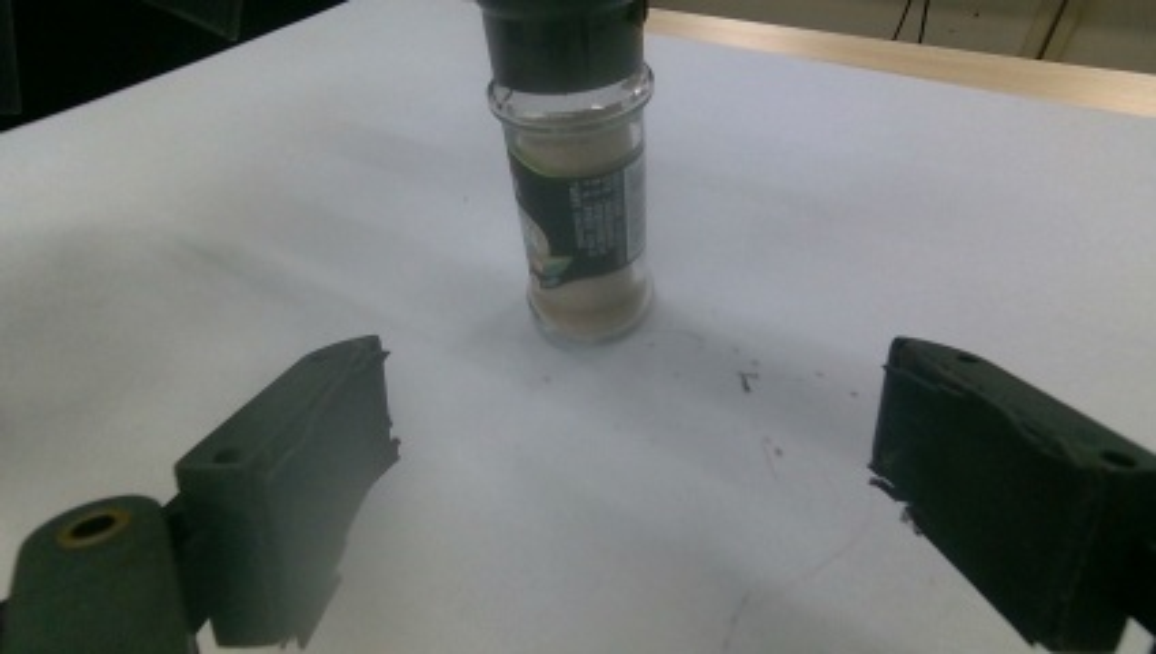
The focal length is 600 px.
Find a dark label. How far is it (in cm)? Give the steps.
Location: (584, 211)
Endpoints: (521, 222), (641, 217)
Size in pixels = sqrt((641 - 521)**2 + (222 - 217)**2) = 120 px
Physical size ~ 3.3 cm
Distance from the camera = focal length * physical size / size in pixels = 600 * 3.3 / 120 = 16.5 cm
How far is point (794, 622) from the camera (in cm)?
12.7
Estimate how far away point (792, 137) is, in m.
0.27
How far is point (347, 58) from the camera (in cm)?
40.5
